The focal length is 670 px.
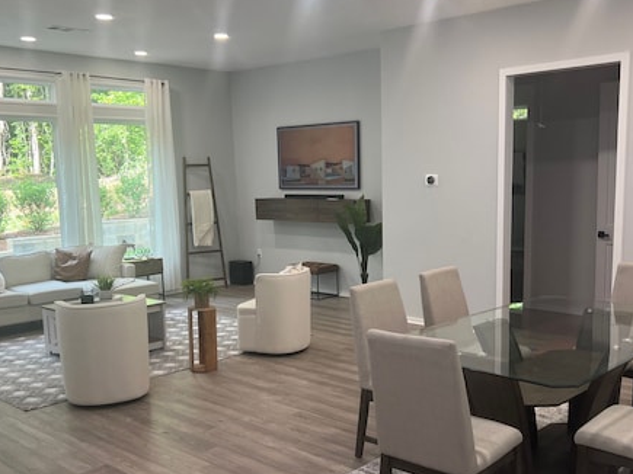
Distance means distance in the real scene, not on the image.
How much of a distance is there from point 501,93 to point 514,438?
12.4 ft

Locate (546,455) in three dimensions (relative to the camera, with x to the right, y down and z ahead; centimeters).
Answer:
(114, 109, 325)

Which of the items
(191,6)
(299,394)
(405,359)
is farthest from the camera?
(191,6)

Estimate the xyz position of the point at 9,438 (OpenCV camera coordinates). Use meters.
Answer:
(-1.79, 1.18, 3.97)

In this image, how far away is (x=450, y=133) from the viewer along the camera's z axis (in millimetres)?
6092

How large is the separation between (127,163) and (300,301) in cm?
389

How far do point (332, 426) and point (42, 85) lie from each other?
5.57 metres

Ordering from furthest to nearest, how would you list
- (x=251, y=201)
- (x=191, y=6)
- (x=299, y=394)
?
(x=251, y=201) → (x=191, y=6) → (x=299, y=394)

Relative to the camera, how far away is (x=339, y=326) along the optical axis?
21.8ft

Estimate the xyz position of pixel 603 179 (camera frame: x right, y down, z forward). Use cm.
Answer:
(269, -54, 625)

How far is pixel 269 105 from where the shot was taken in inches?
353

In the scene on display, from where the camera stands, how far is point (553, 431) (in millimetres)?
3526

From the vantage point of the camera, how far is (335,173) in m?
8.18

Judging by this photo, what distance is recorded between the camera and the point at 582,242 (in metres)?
6.62

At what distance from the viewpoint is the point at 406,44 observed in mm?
6356

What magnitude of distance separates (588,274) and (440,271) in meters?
3.28

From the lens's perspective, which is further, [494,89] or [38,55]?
[38,55]

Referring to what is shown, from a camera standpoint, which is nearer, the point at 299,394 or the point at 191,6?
the point at 299,394

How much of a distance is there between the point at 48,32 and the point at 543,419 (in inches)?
219

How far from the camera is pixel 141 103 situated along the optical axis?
8555 mm

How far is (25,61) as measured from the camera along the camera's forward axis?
7.44 metres

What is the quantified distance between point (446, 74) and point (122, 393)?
3841 millimetres

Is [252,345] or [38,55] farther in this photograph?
[38,55]
